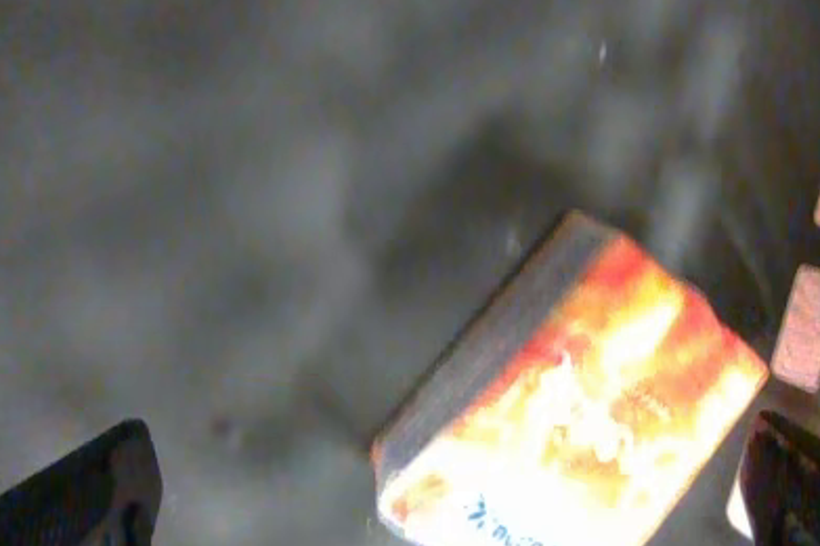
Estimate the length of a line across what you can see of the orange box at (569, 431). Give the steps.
Actual size ~ 5.9 cm
Edge pixels: (455, 340), (669, 512)
Apparent size = sqrt((669 - 455)**2 + (512 - 340)**2) = 275 px
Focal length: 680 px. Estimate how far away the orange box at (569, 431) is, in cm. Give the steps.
Distance from the camera = focal length * actual size / apparent size = 680 * 5.9 / 275 = 14.6 cm
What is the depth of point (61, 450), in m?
0.135
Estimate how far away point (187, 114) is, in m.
0.134
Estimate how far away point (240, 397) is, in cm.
14.3
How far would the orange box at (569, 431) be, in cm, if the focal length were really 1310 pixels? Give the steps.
Distance from the camera = focal length * actual size / apparent size = 1310 * 5.9 / 275 = 28.1 cm
